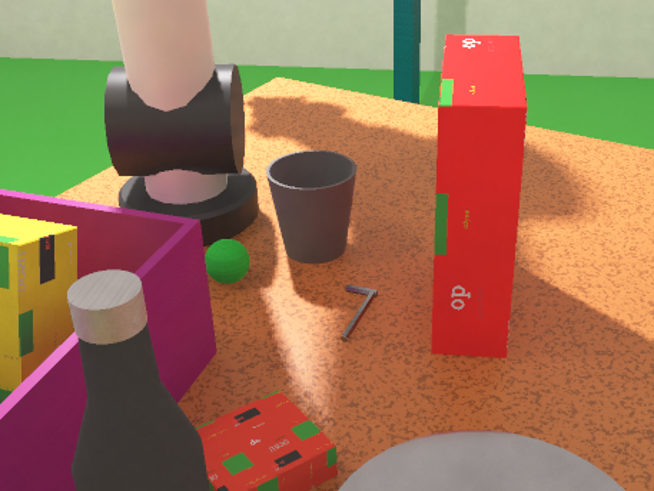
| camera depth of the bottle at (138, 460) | 38.9 centimeters |
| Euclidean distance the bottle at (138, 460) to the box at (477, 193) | 32.6 centimeters |
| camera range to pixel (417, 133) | 107.1 centimeters |
